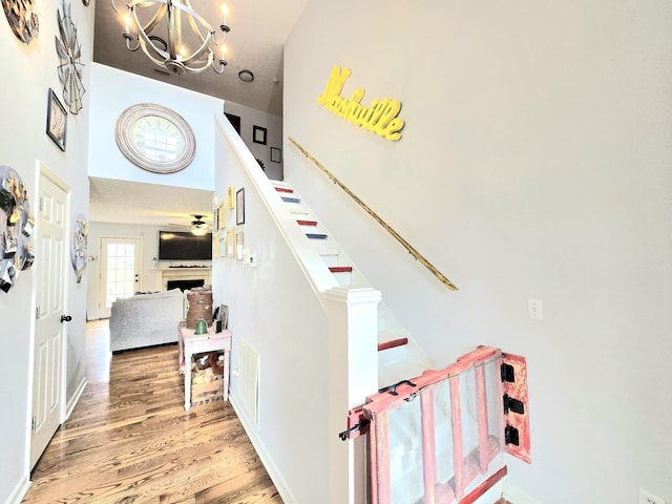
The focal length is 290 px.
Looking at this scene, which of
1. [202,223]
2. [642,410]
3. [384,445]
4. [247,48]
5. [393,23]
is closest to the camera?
[384,445]

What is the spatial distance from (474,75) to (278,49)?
404cm

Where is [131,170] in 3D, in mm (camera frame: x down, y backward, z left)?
(-1005, -3561, 2523)

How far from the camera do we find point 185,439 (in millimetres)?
2309

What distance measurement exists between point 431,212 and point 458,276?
1.72 feet

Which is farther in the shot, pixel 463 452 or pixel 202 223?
pixel 202 223

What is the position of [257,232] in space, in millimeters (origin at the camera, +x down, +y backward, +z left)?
(-152, -2256, 612)

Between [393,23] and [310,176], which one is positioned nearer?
[393,23]

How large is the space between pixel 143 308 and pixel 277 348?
3916 mm

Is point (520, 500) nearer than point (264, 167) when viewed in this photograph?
Yes

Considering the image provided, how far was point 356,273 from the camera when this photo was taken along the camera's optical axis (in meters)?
2.84

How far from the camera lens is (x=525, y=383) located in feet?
5.32

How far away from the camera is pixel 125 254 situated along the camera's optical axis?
7.52m

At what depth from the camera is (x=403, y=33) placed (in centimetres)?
246

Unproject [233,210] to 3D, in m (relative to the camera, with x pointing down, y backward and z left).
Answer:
(-0.42, -2.92, 1.04)

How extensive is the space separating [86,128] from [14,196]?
217 centimetres

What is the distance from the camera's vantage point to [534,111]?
1.60 meters

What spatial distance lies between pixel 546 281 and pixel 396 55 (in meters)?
2.21

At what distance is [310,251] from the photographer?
163cm

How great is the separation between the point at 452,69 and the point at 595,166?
118 cm

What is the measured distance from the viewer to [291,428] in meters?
1.66

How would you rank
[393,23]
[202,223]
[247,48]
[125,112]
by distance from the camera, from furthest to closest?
[202,223], [247,48], [125,112], [393,23]

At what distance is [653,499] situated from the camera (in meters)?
1.23
